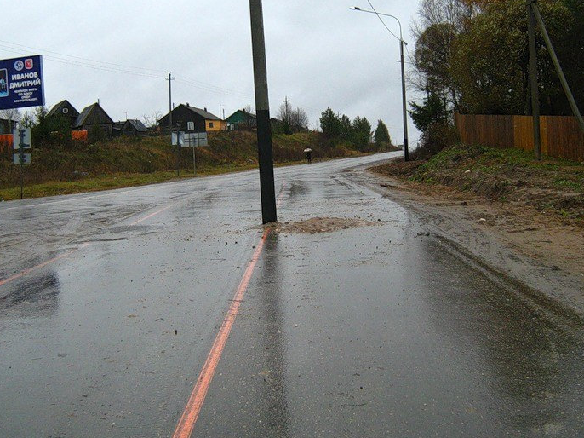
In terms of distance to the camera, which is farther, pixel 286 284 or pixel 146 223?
pixel 146 223

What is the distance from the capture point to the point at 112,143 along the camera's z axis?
57.0 m

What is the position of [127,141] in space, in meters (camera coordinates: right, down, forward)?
(-17.96, -8.50, 60.74)

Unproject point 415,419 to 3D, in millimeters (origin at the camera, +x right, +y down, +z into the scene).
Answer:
(815, 1319, 3707)

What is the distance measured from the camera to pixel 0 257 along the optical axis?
10369mm

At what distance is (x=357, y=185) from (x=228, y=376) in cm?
2129

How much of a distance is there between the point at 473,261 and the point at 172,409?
5.92m

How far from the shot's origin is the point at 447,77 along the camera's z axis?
43835mm

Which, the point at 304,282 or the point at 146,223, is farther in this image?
the point at 146,223

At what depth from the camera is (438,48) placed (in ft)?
148

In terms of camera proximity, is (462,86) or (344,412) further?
(462,86)

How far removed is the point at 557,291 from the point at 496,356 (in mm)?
2507

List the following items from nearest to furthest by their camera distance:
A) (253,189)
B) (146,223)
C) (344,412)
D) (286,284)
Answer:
(344,412), (286,284), (146,223), (253,189)

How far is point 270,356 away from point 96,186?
32356 millimetres

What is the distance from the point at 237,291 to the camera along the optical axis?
282 inches

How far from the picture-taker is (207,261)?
920 cm

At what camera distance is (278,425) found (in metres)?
3.70

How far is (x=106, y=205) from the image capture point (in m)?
19.9

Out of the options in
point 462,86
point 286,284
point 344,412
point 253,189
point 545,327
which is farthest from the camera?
point 462,86

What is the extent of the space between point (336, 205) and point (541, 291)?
10.1m

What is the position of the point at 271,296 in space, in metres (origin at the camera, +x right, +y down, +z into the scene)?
(-0.25, 0.95, 6.90)

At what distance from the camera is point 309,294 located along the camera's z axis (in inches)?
271

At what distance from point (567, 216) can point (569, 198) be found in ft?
4.46
